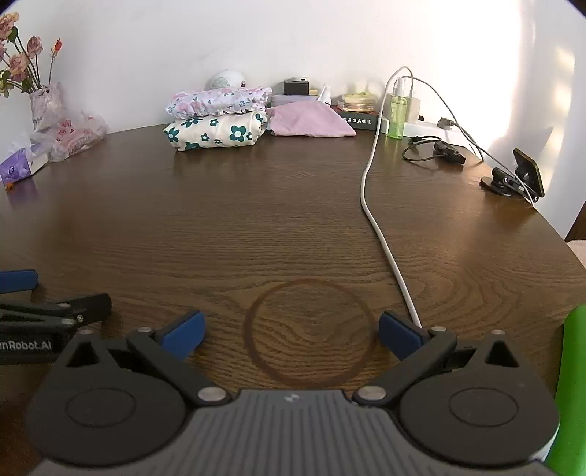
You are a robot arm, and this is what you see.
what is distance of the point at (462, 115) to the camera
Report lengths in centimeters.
It's roughly 55.4 cm from the lens.
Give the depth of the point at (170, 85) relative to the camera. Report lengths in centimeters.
59.1 cm.
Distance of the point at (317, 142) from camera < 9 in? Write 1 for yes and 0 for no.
0
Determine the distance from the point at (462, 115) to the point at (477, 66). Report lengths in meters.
They're about 0.152 m apart.
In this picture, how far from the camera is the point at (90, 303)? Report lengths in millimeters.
126 mm, roughly.
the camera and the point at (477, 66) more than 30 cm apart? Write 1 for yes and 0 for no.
1
